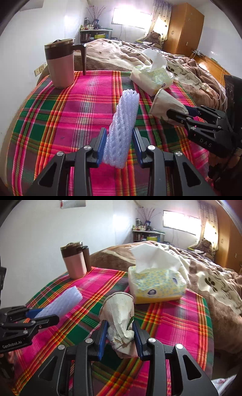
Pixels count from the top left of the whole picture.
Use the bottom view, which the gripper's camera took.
Operator: Is pixel column 75, row 341 nearer to the camera than the mug at column 75, row 263, or the other way round?
Robot: Pixel column 75, row 341
Operator: What's the length of the vector from the mug at column 75, row 263 to pixel column 115, row 329?
Robot: 282mm
Operator: So how far away from us is pixel column 163, row 322 in this picture?
Robot: 165mm
Operator: Does pixel column 104, row 368 lie beyond 59mm of the camera? (Y/N)
Robot: Y
Operator: Does pixel column 113, row 237 lie farther from the camera than pixel column 115, row 329? (Y/N)
Robot: Y
